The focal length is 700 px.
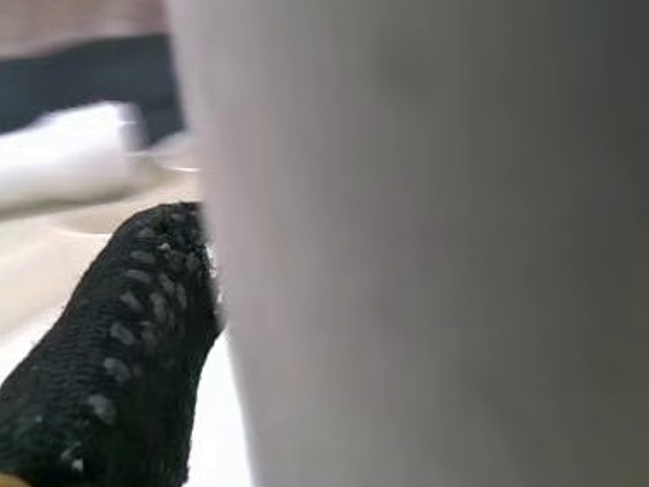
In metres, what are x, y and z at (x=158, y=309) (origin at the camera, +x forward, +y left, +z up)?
(0.071, 0.017, -0.006)

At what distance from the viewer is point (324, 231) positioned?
0.054m

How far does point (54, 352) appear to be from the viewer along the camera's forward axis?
0.211ft

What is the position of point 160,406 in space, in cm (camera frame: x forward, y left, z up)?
(6.7, 1.5, -1.5)

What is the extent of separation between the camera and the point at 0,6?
0.871 metres

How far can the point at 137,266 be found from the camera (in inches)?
2.93

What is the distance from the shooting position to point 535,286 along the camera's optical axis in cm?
5.2

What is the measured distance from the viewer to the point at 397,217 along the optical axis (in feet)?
0.167

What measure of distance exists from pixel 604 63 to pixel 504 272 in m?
0.016

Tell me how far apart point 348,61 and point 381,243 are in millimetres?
14

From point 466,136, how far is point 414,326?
0.016 meters

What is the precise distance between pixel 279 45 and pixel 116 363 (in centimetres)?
3.3

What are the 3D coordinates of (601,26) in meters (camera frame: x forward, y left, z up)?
(0.042, -0.017, 0.013)

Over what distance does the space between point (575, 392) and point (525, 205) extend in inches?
0.69

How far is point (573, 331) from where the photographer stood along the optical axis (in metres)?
0.053

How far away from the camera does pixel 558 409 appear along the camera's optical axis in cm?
5.8

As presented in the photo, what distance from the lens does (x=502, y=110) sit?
45 millimetres
